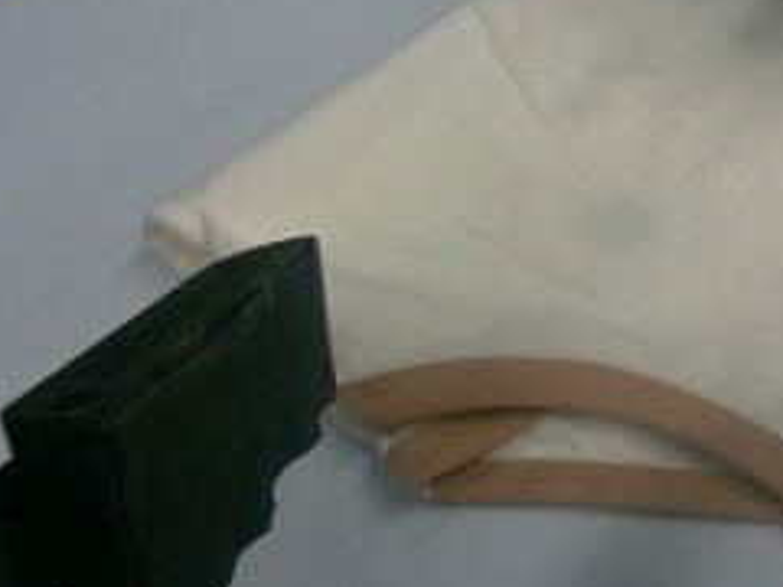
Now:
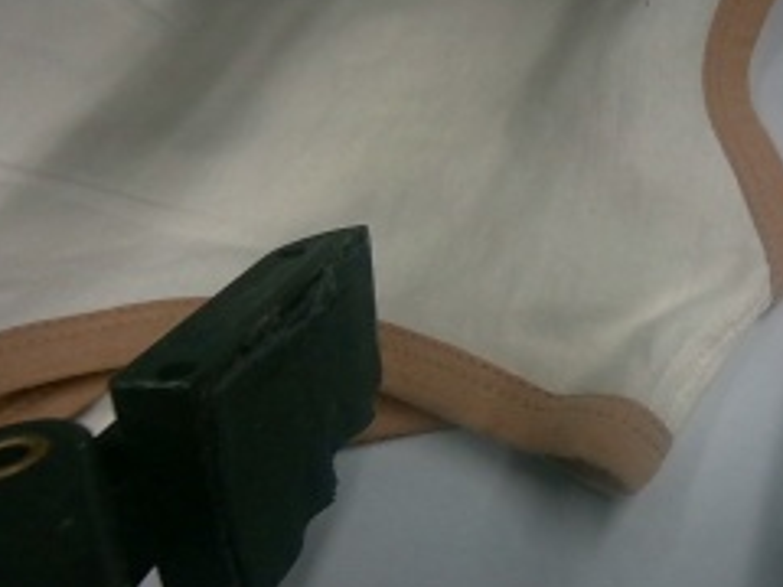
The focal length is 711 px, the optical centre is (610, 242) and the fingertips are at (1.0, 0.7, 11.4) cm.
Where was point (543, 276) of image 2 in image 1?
out of view
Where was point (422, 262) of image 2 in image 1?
out of view
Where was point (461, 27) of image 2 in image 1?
out of view
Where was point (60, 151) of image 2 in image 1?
[482, 211]
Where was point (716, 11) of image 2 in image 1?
out of view
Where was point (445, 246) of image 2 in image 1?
out of view
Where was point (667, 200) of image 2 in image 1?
out of view
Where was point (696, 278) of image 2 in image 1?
out of view
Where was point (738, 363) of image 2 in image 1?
out of view
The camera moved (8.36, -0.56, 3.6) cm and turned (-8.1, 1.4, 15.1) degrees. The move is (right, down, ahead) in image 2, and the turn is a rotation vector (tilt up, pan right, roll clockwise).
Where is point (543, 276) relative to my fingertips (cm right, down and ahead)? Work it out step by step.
In image 1: out of view, so can't triangulate
Depth by eye: about 14.3 cm
Right of the camera = (x - centre x) * depth / focal length = (543 - 610) * 14.3 / 711 = -1.3 cm
Down from the camera = (y - centre y) * depth / focal length = (276 - 242) * 14.3 / 711 = 0.7 cm
Offset = (right, down, depth) - fingertips = (-1.3, 0.7, 14.3) - (1.0, 0.7, 11.4) = (-2.3, 0.0, 2.9) cm
Would closing now pinch that exact spot? no
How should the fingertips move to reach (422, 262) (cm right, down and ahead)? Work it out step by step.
In image 1: out of view, so can't triangulate
Depth by eye: about 14.5 cm
Right of the camera = (x - centre x) * depth / focal length = (422 - 610) * 14.5 / 711 = -3.8 cm
Down from the camera = (y - centre y) * depth / focal length = (262 - 242) * 14.5 / 711 = 0.4 cm
Offset = (right, down, depth) - fingertips = (-3.8, 0.4, 14.5) - (1.0, 0.7, 11.4) = (-4.8, -0.3, 3.1) cm
Would closing now pinch that exact spot? no
